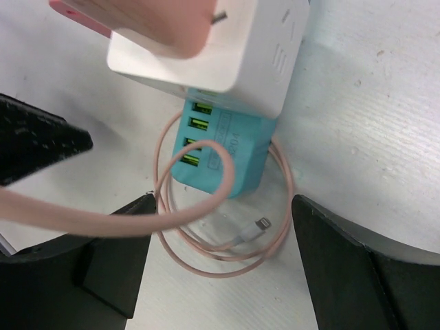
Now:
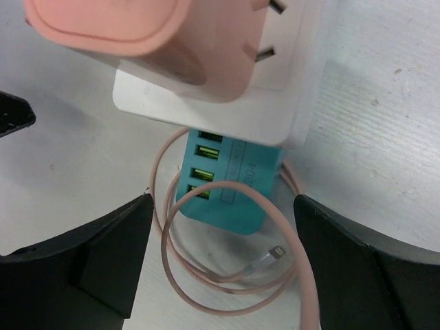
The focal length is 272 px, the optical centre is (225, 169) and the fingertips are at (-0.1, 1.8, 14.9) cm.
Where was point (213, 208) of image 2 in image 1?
[202, 174]
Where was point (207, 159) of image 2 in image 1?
[197, 130]
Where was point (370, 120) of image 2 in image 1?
[353, 100]
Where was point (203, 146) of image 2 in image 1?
[195, 119]
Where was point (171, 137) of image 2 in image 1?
[173, 117]
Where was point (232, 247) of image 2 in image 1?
[223, 218]
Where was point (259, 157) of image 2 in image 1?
[243, 127]
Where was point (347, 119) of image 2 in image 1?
[332, 99]
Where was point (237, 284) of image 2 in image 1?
[227, 253]
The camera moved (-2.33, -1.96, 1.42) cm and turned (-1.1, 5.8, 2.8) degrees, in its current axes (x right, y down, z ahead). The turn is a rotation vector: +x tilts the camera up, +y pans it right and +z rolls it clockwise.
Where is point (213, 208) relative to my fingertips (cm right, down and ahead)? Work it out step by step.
Match in image 1: (202, 174)
Lens distortion: small
Corrected for the turn = (202, 174) rotated by (1.1, -5.8, -2.8) degrees = (174, 171)
Parallax in x = 174 - 213 = -39 px
Pixels from centre = 174 - 225 = -51 px
Depth = (focal length * move right - pixels from centre * move ahead) / parallax = (272 * (-2.33) - (-51) * 1.42) / (-39) = (-633.76 - (-72.42)) / (-39) = -561.34 / (-39) = 14.4 cm
Right of the camera = (x - centre x) * depth / focal length = (213 - 225) * 14.4 / 272 = -0.6 cm
Down from the camera = (y - centre y) * depth / focal length = (208 - 169) * 14.4 / 272 = 2.1 cm
Offset = (right, down, depth) - fingertips = (-0.6, 2.1, 14.4) - (-0.1, 1.8, 14.9) = (-0.5, 0.3, -0.5) cm
Would the fingertips close on that exact spot? yes
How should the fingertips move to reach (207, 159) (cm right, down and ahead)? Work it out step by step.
Match in image 1: (197, 130)
Lens distortion: small
Corrected for the turn = (197, 130) rotated by (1.1, -5.8, -2.8) degrees = (167, 126)
Parallax in x = 167 - 207 = -40 px
Pixels from centre = 167 - 225 = -58 px
Depth = (focal length * move right - pixels from centre * move ahead) / parallax = (272 * (-2.33) - (-58) * 1.42) / (-40) = (-633.76 - (-82.36)) / (-40) = -551.4 / (-40) = 13.8 cm
Right of the camera = (x - centre x) * depth / focal length = (207 - 225) * 13.8 / 272 = -0.9 cm
Down from the camera = (y - centre y) * depth / focal length = (159 - 169) * 13.8 / 272 = -0.5 cm
Offset = (right, down, depth) - fingertips = (-0.9, -0.5, 13.8) - (-0.1, 1.8, 14.9) = (-0.8, -2.3, -1.1) cm
Would the fingertips close on that exact spot? no
